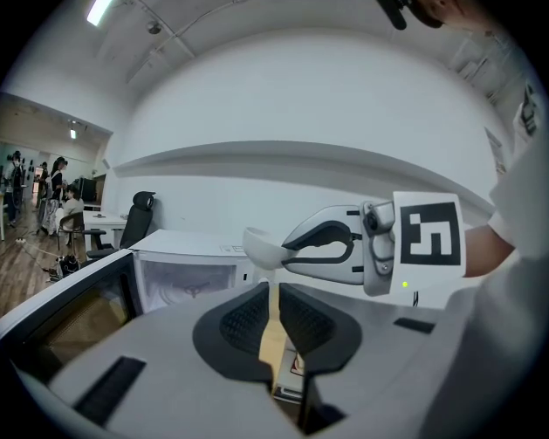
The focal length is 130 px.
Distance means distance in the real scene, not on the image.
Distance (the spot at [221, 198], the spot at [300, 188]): 525 millimetres.
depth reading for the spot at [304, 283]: 718 millimetres.
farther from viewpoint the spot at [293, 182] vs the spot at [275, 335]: The spot at [293, 182].
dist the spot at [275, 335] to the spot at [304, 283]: 391 millimetres.
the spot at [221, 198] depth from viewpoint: 850 millimetres.
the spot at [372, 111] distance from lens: 442 millimetres.
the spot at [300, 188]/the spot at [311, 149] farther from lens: The spot at [300, 188].
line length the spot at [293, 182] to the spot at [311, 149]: 206 millimetres.
